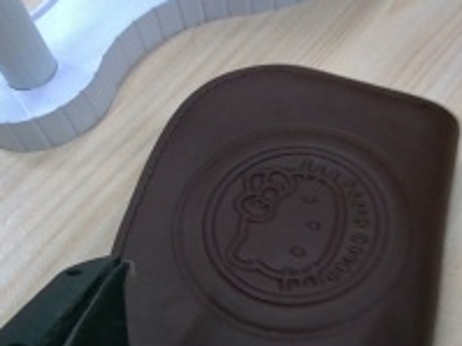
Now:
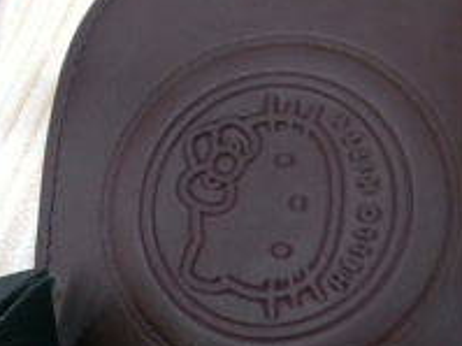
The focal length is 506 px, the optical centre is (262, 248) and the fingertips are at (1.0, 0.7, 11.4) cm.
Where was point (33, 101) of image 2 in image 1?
[136, 139]
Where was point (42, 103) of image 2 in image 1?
[142, 142]
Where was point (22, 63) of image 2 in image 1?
[134, 115]
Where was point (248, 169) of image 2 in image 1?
[284, 200]
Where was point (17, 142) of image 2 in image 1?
[117, 161]
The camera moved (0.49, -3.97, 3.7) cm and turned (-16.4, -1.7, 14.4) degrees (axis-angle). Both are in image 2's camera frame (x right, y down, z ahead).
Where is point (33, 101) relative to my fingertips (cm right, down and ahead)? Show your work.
Same point in image 1: (136, 139)
Lens distortion: small
Without the rotation = (136, 139) rotated by (16.4, 1.7, -14.4) degrees = (95, 14)
Parallax in y = 14 - 101 = -87 px
Pixels from centre = 14 - 248 = -234 px
Depth = (focal length * move down - pixels from centre * move ahead) / parallax = (506 * (-3.97) - (-234) * 3.7) / (-87) = (-2008.82 - (-865.8)) / (-87) = -1143.02 / (-87) = 13.1 cm
Right of the camera = (x - centre x) * depth / focal length = (33 - 262) * 13.1 / 506 = -5.9 cm
Down from the camera = (y - centre y) * depth / focal length = (101 - 248) * 13.1 / 506 = -3.8 cm
From the fingertips = (right, down, depth) - fingertips = (-5.9, -3.8, 13.1) - (1.0, 0.7, 11.4) = (-6.9, -4.5, 1.7) cm
Would the fingertips close on that exact spot? no
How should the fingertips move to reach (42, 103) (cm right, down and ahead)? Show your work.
Same point in image 1: (142, 142)
Lens distortion: small
Without the rotation = (142, 142) rotated by (16.4, 1.7, -14.4) degrees = (103, 16)
Parallax in y = 16 - 103 = -87 px
Pixels from centre = 16 - 248 = -232 px
Depth = (focal length * move down - pixels from centre * move ahead) / parallax = (506 * (-3.97) - (-232) * 3.7) / (-87) = (-2008.82 - (-858.4)) / (-87) = -1150.42 / (-87) = 13.2 cm
Right of the camera = (x - centre x) * depth / focal length = (42 - 262) * 13.2 / 506 = -5.7 cm
Down from the camera = (y - centre y) * depth / focal length = (103 - 248) * 13.2 / 506 = -3.8 cm
From the fingertips = (right, down, depth) - fingertips = (-5.7, -3.8, 13.2) - (1.0, 0.7, 11.4) = (-6.7, -4.5, 1.8) cm
Would the fingertips close on that exact spot? no
